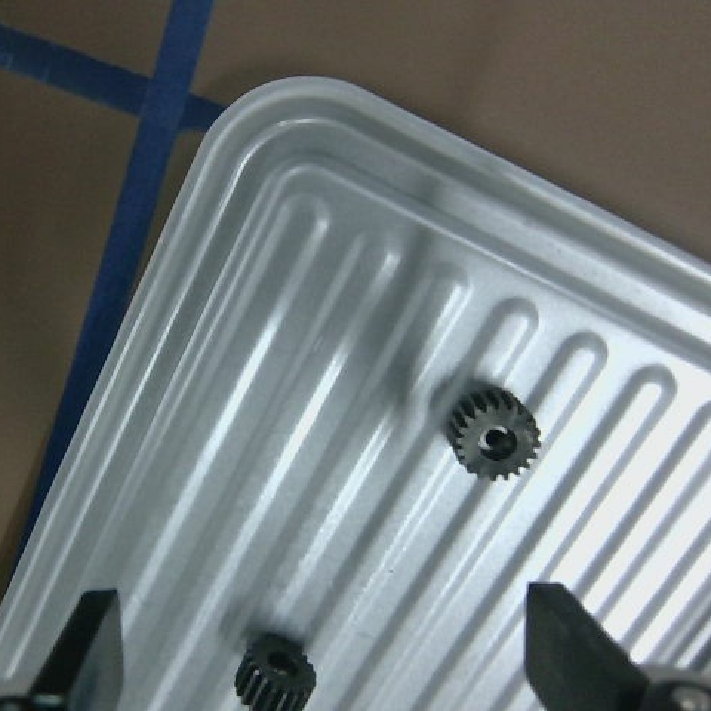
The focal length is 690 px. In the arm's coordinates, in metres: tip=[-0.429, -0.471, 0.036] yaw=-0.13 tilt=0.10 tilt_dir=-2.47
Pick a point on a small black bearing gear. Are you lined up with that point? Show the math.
Small black bearing gear: pixel (493, 430)
Spot straight below the gripper: (318, 536)
Gap right in the picture ≈ 0.045 m
Gap up in the picture ≈ 0.034 m
Picture right, in the arm's axes = (cos(yaw), sin(yaw)) = (cos(-0.13), sin(-0.13)) = (0.992, -0.130)
Picture up, in the arm's axes = (-sin(yaw), cos(yaw)) = (0.130, 0.992)
Move = gap right × picture right + gap up × picture up = 0.045 × (0.992, -0.130) + 0.034 × (0.130, 0.992) = (0.049, 0.028) m
Target = tip + move = (-0.429, -0.471) + (0.049, 0.028) = (-0.380, -0.443) m
Distance to move = √(0.049² + 0.028²) = 0.056 m
Lined up (within 0.02 m)? 0.056 ≥ 0.02, so no
